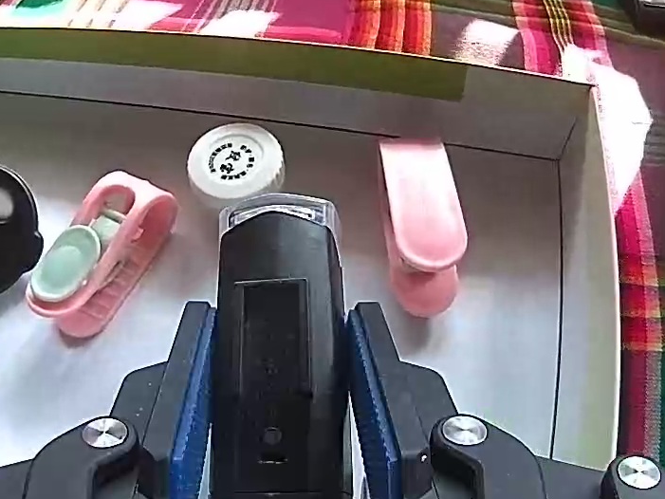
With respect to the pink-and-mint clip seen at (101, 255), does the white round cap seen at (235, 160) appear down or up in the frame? up
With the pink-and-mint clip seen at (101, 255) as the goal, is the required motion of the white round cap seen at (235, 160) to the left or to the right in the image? left
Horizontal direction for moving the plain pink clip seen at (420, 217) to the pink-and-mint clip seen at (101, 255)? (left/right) left
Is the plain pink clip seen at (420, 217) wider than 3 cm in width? no
